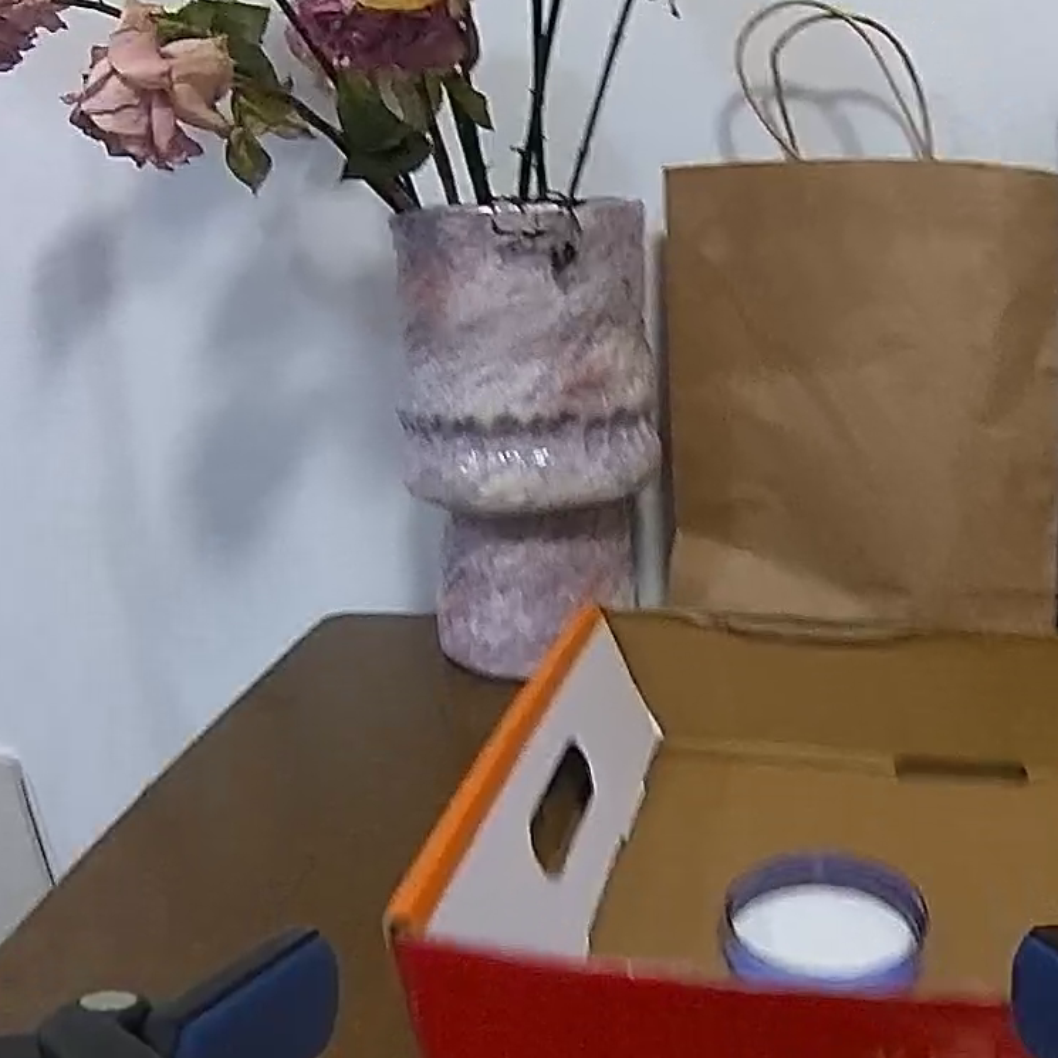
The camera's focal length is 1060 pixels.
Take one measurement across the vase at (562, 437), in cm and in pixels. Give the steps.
Actual span: about 12.7 cm
Opposite edges: (402, 445), (656, 433)
Span in the image = sqrt((656 - 402)^2 + (445 - 433)^2) = 254 px
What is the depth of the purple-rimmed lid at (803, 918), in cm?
35.7
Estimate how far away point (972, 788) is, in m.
0.445
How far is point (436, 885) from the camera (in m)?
0.271
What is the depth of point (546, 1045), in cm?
25.6
